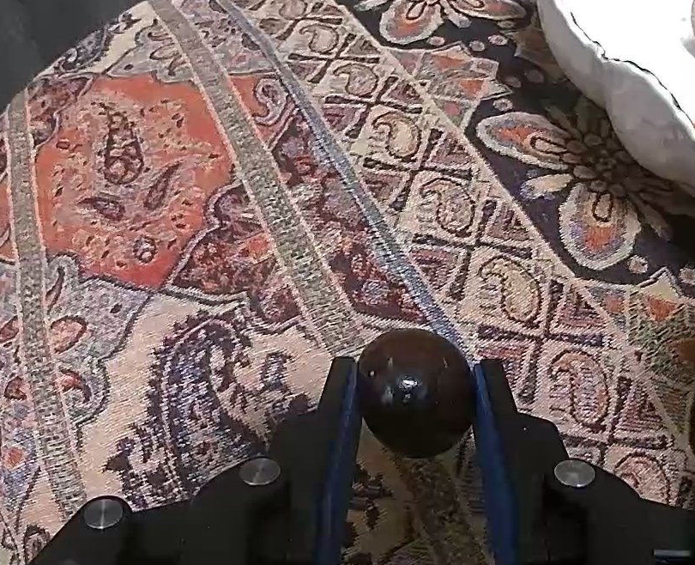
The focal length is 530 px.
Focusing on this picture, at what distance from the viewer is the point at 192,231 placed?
0.192 meters

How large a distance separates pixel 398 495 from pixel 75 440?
0.104m

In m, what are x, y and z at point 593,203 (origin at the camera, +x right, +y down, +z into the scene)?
(0.098, -0.031, 0.193)

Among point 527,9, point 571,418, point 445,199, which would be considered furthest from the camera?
point 527,9

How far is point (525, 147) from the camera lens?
0.207 metres

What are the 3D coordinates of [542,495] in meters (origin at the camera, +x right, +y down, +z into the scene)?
(0.029, 0.034, 0.073)

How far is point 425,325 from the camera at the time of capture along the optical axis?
0.562 feet

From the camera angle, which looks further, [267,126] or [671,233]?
[267,126]

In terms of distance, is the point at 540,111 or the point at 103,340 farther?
the point at 540,111

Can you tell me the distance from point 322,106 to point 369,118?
0.022 m

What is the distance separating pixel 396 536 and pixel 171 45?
0.834 feet

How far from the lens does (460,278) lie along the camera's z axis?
0.179m

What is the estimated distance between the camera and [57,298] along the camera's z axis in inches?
7.00

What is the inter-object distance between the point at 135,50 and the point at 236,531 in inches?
10.50

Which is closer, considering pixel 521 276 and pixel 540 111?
pixel 521 276

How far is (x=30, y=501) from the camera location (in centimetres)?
14.1

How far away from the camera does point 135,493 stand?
144 millimetres

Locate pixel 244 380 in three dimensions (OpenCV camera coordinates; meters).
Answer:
(-0.033, 0.031, 0.162)

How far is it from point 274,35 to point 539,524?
0.831ft

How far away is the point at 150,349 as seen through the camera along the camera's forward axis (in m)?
0.168

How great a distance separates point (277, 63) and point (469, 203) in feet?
0.388

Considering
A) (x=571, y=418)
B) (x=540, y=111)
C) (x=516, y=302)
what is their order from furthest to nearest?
1. (x=540, y=111)
2. (x=516, y=302)
3. (x=571, y=418)

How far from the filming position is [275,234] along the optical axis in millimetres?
191
